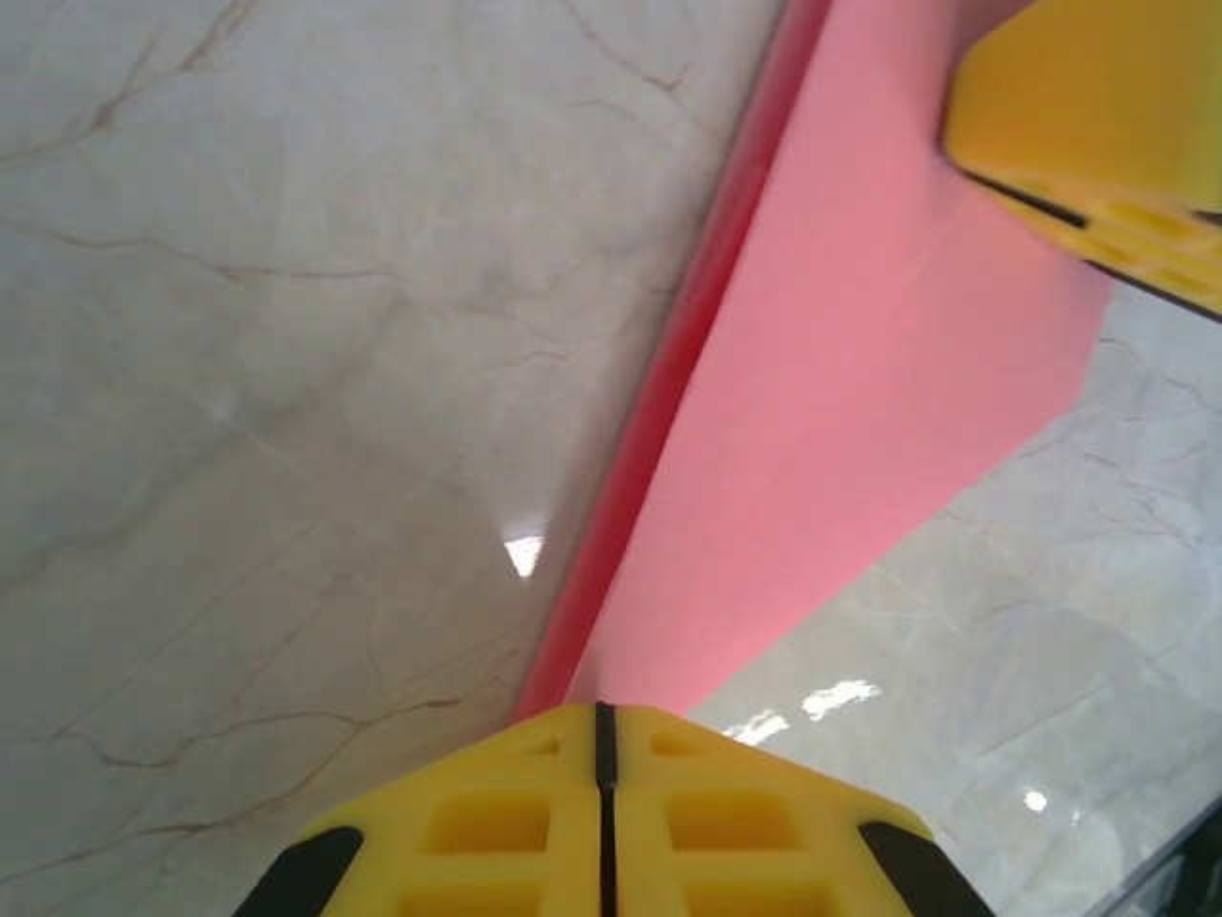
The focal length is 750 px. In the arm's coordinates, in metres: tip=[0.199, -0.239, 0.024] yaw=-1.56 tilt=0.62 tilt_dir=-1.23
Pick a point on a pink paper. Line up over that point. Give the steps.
Pink paper: pixel (898, 335)
Where the gripper would land: (568, 709)
Gap right in the picture ~ 0.058 m
Gap up in the picture ~ 0.046 m
Picture right, in the arm's axes = (cos(yaw), sin(yaw)) = (cos(-1.56), sin(-1.56)) = (0.011, -1.000)
Picture up, in the arm's axes = (-sin(yaw), cos(yaw)) = (1.000, 0.011)
Move = gap right * picture right + gap up * picture up = 0.058 * (0.011, -1.000) + 0.046 * (1.000, 0.011) = (0.047, -0.057) m
Goal = tip + move = (0.199, -0.239) + (0.047, -0.057) = (0.246, -0.296) m
Distance to move = sqrt(0.047**2 + (-0.057)**2) = 0.074 m
Lined up to begin with (within 0.02 m)? 0.074 >= 0.02, so no
